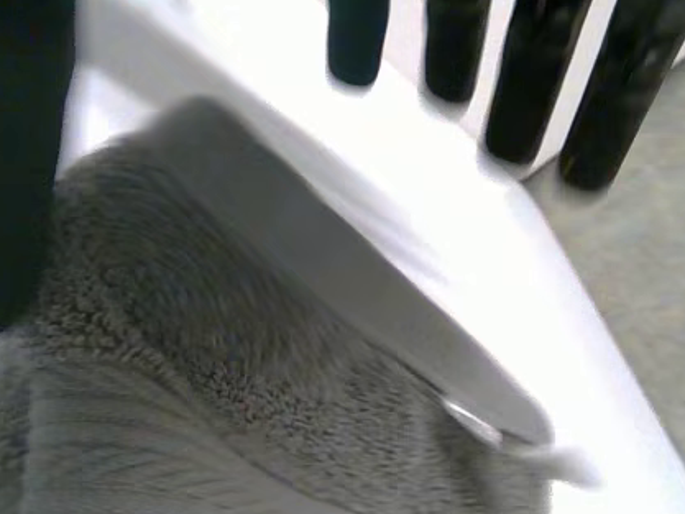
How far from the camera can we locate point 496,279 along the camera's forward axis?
528 millimetres

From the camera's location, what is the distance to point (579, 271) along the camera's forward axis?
77.1cm

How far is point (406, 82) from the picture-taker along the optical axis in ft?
2.44

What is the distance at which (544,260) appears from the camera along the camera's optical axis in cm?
70.0

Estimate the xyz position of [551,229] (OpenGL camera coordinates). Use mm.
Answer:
(265, 35, -826)

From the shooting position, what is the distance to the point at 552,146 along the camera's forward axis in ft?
2.82

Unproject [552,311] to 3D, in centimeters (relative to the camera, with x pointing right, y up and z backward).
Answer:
(19.4, -5.0, -59.7)

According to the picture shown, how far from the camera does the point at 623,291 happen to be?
2.384ft

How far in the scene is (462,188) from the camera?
633mm

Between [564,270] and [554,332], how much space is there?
0.20m

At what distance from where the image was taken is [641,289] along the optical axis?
28.03 inches

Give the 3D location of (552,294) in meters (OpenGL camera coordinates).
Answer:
(0.206, -0.037, -0.632)

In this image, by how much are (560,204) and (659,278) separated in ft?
0.57

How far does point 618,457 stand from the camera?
48.0 centimetres
